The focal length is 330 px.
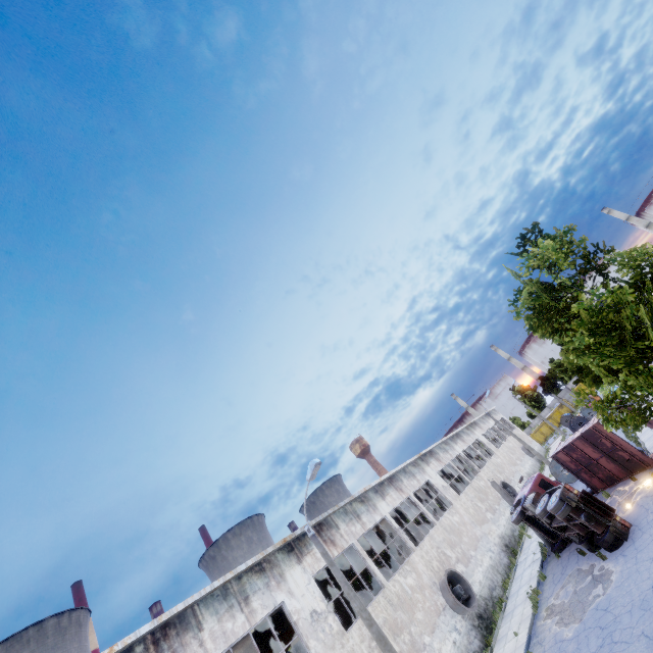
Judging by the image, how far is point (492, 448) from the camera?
139 feet

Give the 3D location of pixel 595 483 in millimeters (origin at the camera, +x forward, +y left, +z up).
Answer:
(21234, -17485, -10186)

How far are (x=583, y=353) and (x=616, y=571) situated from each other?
11.1m

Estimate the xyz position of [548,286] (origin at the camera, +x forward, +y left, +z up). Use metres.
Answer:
(9.43, -6.41, 1.16)

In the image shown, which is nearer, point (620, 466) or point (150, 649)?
point (150, 649)

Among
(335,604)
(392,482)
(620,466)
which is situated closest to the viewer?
(620,466)

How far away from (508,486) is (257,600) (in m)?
30.6

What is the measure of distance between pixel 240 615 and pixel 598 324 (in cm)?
1654

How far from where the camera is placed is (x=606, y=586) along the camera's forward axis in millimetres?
13219

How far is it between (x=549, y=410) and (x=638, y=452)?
207ft

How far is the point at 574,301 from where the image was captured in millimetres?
8891

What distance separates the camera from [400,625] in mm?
16328

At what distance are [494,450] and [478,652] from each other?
2850 cm

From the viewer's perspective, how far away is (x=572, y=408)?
6100 cm

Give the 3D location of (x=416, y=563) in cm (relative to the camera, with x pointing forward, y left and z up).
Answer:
(2017, -558, -1466)

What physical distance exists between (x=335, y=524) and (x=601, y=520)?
1334cm

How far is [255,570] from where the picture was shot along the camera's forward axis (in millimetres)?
15062

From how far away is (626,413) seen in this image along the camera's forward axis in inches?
324

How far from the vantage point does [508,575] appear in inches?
924

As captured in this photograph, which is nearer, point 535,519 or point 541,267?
point 541,267

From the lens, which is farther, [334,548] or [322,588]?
[322,588]

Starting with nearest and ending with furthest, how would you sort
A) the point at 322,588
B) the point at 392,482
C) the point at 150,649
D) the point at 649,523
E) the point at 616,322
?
the point at 616,322 → the point at 150,649 → the point at 649,523 → the point at 392,482 → the point at 322,588

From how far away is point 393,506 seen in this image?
23.5 meters
